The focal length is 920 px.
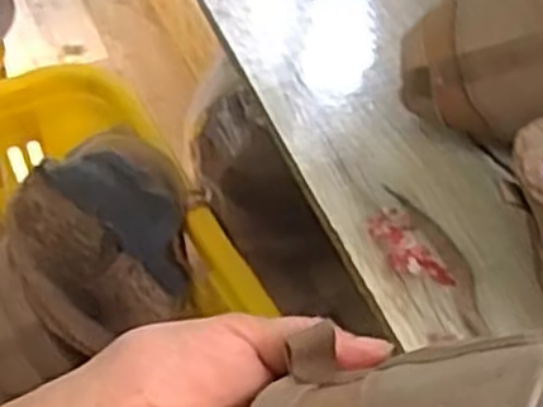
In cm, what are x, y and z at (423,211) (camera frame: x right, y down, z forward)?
(10.2, 0.6, 61.0)

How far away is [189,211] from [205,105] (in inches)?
13.73

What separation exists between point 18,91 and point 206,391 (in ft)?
2.312

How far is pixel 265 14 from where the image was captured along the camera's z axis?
0.759 metres

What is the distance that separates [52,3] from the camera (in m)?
1.847

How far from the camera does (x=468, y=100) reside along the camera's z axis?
2.000 feet

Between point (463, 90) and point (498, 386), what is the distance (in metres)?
0.389

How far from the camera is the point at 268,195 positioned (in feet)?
3.628

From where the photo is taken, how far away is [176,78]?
1589 millimetres

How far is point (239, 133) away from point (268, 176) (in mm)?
63

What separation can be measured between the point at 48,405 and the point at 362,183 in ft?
1.182

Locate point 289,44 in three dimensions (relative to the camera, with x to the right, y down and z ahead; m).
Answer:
(0.015, -0.127, 0.737)

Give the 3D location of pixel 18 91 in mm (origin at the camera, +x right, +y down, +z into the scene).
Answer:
(-251, -112, 950)

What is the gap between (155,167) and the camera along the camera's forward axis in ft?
2.655

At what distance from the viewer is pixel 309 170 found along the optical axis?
643 mm

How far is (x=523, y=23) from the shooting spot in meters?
0.592

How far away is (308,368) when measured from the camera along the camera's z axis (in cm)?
30.8
